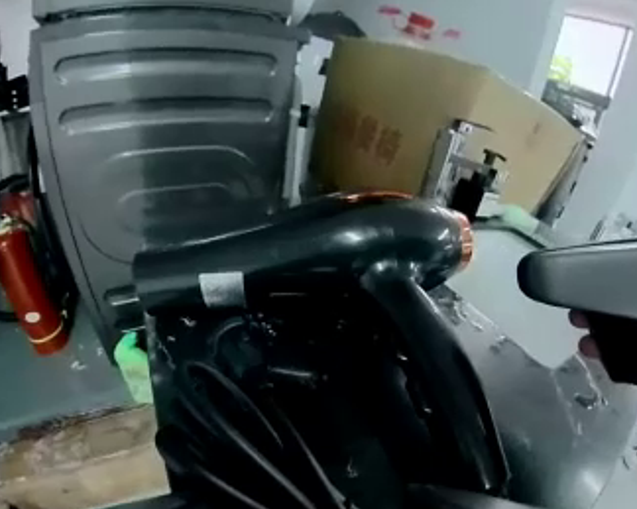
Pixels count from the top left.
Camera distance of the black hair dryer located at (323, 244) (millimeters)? About 170 millimeters.
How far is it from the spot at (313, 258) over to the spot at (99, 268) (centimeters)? Straight line: 65.1 centimeters.
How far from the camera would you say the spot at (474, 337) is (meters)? 0.229 meters.
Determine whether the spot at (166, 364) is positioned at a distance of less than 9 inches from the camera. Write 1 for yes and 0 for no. 1
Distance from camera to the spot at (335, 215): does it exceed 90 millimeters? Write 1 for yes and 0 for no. 1
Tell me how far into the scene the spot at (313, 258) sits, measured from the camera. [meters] The spot at (313, 258) sits about 0.169 meters away.
